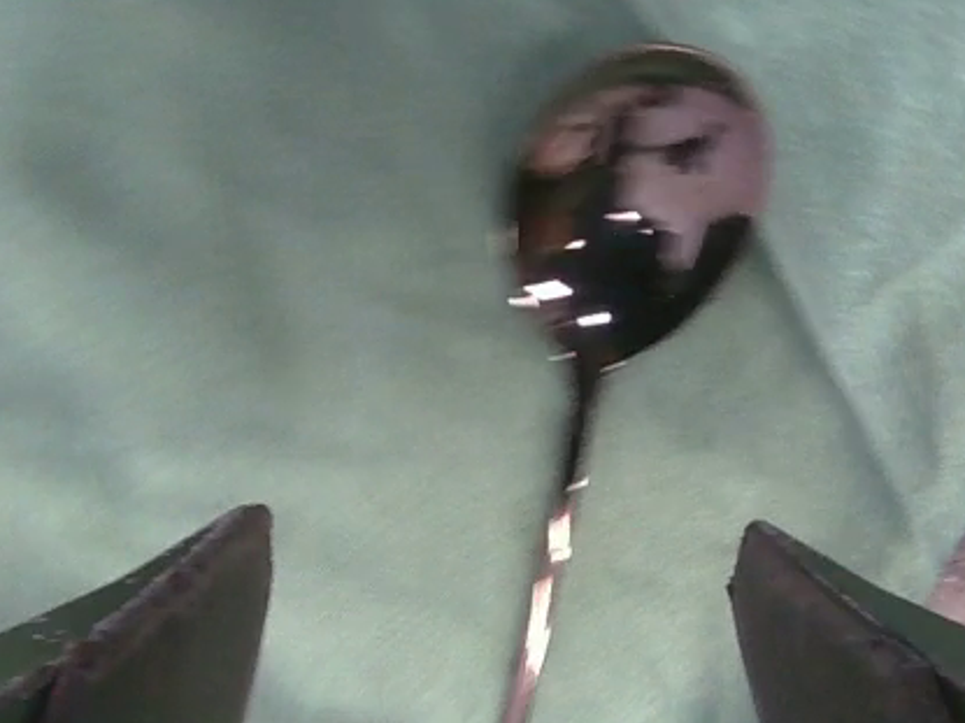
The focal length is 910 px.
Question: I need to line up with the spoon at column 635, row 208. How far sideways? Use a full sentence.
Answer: The TCP must translate sideways to align with the spoon at column 635, row 208, by 0.021 m to the right.

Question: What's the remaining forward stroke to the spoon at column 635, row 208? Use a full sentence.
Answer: The remaining forward travel before the fingers are even with the spoon at column 635, row 208 is 0.031 m.

